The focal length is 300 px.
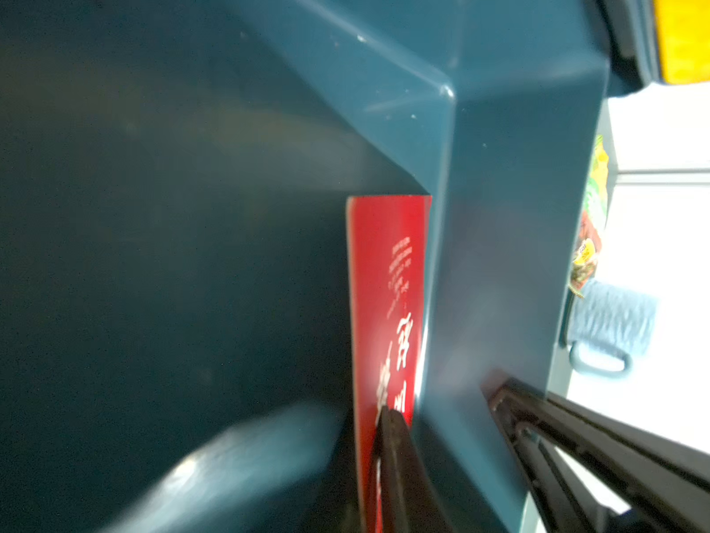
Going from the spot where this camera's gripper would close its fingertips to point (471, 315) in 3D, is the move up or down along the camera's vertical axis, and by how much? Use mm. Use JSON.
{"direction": "up", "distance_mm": 28}

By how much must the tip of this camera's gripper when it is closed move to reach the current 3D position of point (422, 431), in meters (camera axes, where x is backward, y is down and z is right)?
(-0.062, 0.033, 0.029)

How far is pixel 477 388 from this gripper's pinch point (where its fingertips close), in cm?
6.2

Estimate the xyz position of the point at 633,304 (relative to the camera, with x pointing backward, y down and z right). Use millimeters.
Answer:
(-330, 42, 332)

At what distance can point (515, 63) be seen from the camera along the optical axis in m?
0.099

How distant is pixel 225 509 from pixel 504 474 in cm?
11.2

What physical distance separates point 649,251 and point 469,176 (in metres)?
0.552

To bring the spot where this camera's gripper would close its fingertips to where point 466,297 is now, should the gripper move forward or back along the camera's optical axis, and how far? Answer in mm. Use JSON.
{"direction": "forward", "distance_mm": 37}

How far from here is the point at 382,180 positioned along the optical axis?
109 mm

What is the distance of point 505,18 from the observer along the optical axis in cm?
8.3

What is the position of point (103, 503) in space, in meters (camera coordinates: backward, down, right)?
(-0.075, 0.051, -0.058)

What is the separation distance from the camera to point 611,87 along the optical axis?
90 mm

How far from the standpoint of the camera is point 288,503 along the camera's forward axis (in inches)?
4.36

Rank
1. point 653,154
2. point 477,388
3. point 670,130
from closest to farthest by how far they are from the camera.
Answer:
point 477,388 < point 670,130 < point 653,154

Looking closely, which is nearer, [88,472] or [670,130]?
[88,472]

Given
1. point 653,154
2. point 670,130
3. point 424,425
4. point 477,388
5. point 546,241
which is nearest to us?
point 546,241

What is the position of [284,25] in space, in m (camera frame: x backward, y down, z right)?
(-0.077, -0.058, -0.018)

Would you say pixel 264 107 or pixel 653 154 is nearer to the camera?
pixel 264 107

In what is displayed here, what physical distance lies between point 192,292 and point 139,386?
2.3cm

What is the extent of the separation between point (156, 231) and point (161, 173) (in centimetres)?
1.2

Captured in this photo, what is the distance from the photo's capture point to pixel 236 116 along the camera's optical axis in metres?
0.075

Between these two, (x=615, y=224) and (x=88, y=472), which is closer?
(x=88, y=472)

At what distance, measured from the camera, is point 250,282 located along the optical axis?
0.086 metres

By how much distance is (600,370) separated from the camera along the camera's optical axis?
0.337 meters

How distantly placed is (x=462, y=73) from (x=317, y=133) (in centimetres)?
6.8

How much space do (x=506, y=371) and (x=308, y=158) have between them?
0.368 ft

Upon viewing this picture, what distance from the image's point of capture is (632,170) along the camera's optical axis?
1.586ft
